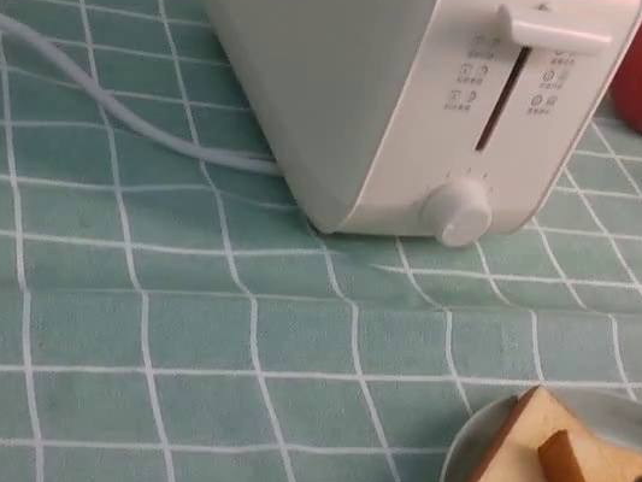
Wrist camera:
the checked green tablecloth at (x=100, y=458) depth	390 mm
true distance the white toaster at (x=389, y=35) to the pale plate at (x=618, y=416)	201 mm
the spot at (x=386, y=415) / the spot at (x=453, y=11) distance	169 mm
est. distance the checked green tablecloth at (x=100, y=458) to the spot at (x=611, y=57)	276 mm
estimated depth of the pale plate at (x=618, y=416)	496 mm
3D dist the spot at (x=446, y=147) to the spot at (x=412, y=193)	28 mm
